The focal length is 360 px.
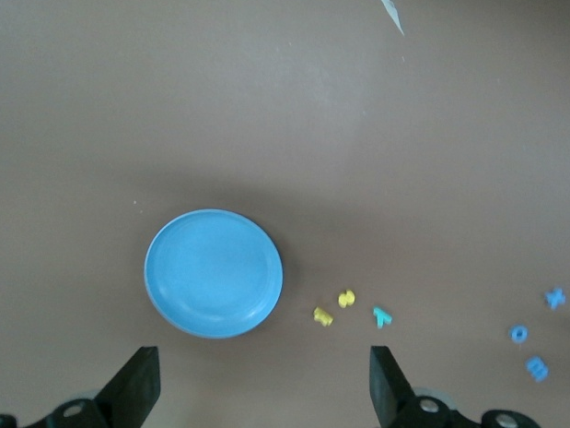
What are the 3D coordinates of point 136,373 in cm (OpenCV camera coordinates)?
(-5.3, 5.7, 12.7)

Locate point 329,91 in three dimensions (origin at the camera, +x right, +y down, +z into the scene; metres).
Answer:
(0.060, -0.165, 0.484)

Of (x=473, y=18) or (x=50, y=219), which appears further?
(x=50, y=219)

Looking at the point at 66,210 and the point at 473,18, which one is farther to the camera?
the point at 66,210

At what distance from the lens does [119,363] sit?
0.57m

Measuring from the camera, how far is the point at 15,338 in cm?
56.0

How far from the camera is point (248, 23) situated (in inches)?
18.29

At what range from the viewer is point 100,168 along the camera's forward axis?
0.50m

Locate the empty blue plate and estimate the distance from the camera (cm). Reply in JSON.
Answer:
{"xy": [214, 272], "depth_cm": 53.4}

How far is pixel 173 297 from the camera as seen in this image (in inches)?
21.07

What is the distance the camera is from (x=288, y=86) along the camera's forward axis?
482mm

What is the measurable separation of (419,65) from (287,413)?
0.58 metres

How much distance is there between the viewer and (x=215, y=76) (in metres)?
0.48

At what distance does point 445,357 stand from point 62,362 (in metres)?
0.62

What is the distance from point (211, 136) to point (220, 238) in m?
0.15

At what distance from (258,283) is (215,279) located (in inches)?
2.52

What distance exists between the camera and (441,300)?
1.815 ft

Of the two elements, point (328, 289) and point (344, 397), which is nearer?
point (328, 289)
